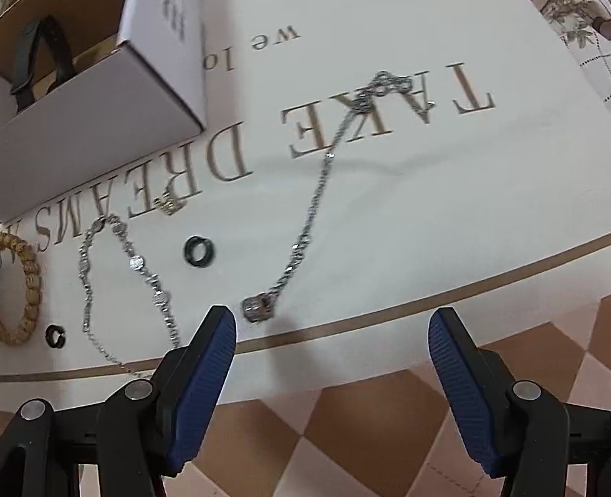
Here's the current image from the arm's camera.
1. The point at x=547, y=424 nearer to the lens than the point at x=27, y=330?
yes
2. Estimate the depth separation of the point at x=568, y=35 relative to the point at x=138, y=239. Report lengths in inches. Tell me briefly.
Close to 7.9 inches.
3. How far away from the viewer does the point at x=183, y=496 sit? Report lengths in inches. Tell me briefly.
About 5.8 inches from the camera.
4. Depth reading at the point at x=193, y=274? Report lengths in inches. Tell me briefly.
Approximately 6.6 inches.
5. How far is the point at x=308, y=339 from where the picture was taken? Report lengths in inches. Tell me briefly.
Approximately 5.9 inches.
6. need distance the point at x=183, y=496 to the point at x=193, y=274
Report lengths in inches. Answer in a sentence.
The distance is about 4.3 inches.
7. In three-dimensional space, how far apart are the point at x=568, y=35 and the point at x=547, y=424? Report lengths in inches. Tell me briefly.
Roughly 21.9 inches.
